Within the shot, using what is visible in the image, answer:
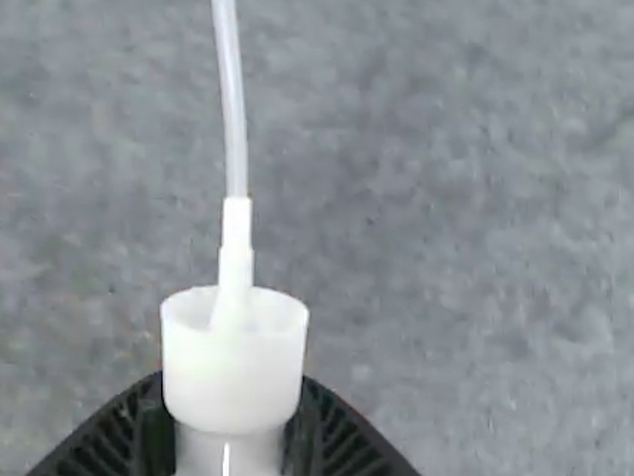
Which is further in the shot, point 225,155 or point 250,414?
point 225,155

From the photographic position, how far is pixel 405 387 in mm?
274

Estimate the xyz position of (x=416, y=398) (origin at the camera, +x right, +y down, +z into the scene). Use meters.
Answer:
(0.040, 0.065, 0.275)

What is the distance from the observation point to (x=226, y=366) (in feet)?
0.365

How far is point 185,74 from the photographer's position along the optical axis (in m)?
0.256

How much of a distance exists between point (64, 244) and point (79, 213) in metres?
0.013

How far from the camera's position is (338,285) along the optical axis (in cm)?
26.8

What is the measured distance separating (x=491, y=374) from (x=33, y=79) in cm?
21.1

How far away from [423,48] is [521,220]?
0.267 ft

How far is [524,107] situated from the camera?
294 millimetres

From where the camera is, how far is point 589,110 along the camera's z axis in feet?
0.993

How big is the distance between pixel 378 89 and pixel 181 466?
19.3 cm

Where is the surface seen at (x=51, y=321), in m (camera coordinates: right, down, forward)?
(-0.095, 0.030, 0.238)

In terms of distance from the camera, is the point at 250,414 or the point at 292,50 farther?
the point at 292,50

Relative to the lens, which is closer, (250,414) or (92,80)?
(250,414)

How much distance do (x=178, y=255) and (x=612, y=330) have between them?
189 millimetres

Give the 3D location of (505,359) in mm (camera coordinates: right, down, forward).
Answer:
(79, 51, 287)

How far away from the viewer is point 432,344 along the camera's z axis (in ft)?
0.911

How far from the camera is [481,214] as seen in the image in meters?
0.286

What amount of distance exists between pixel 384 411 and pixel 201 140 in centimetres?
12.9

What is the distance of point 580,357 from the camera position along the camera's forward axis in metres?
0.297
